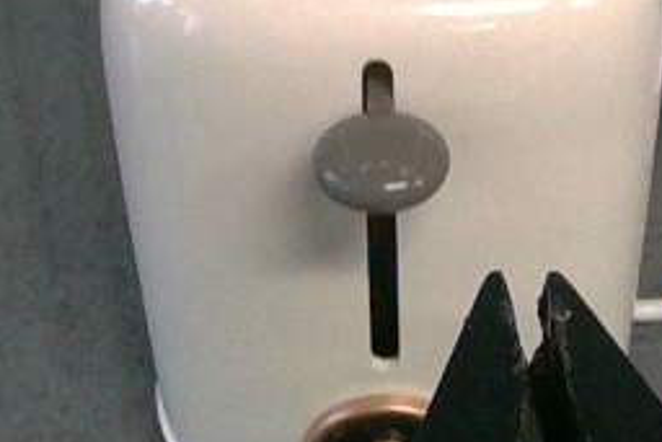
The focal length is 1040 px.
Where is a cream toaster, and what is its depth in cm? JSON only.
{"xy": [386, 94], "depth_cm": 19.6}
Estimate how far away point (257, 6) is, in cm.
19.7
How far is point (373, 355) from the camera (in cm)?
22.9
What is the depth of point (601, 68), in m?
0.205
